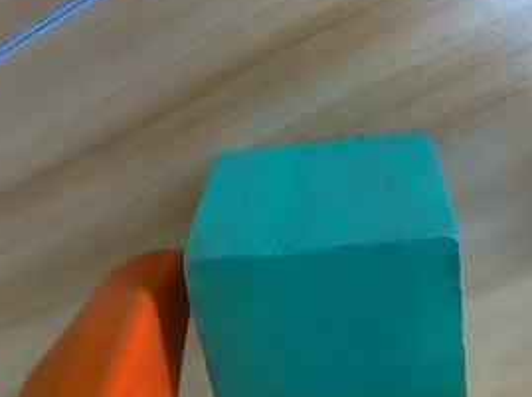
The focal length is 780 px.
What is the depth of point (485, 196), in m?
0.154
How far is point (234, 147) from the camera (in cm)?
14.8
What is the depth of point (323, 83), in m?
0.142
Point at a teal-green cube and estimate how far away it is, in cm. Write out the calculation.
Pixel: (323, 267)
Edge pixels: (193, 306), (459, 285)
Apparent size = sqrt((459 - 193)^2 + (306 - 285)^2) = 267 px
True size: about 3.9 cm
Depth = focal length * true size / apparent size = 780 * 3.9 / 267 = 11.4 cm
